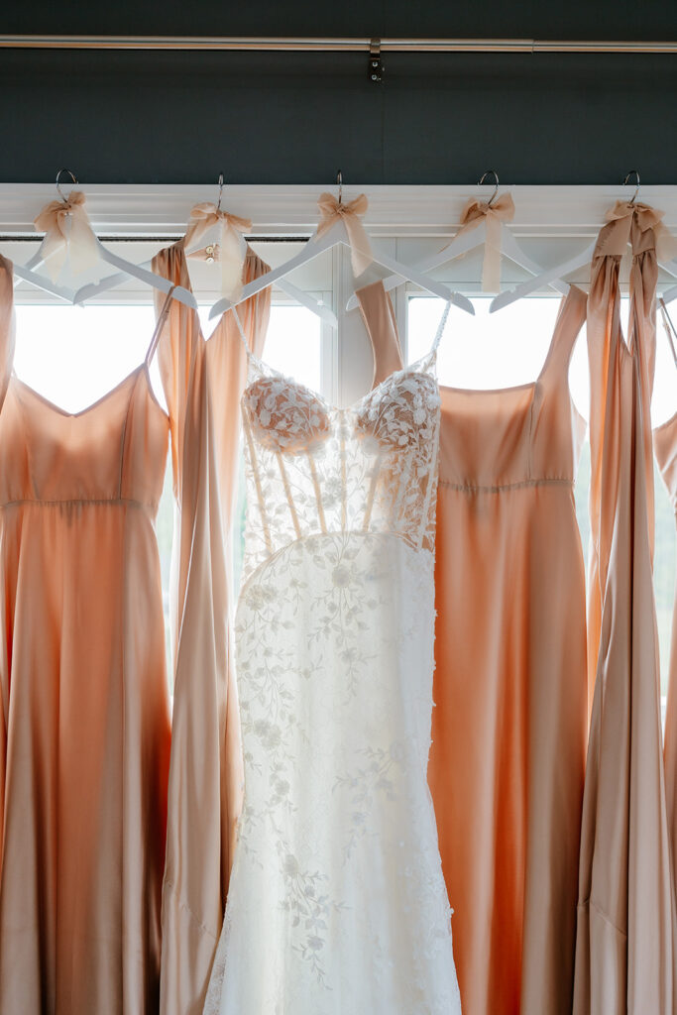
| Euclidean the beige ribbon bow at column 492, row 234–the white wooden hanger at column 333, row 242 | 1 ft |
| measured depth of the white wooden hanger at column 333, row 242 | 6 ft |
